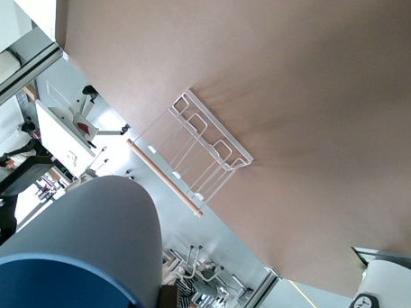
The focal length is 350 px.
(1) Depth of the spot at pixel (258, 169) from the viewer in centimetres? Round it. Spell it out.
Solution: eighty-six centimetres
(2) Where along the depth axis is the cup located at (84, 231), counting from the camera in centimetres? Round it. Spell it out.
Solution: thirteen centimetres
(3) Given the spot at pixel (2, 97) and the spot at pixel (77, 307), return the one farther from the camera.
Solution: the spot at pixel (2, 97)
